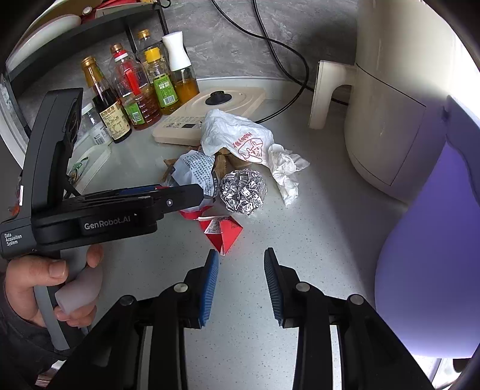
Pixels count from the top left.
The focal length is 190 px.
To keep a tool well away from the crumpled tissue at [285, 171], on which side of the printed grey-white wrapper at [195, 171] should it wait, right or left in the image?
left
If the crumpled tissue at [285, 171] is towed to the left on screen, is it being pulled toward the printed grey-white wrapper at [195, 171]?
yes
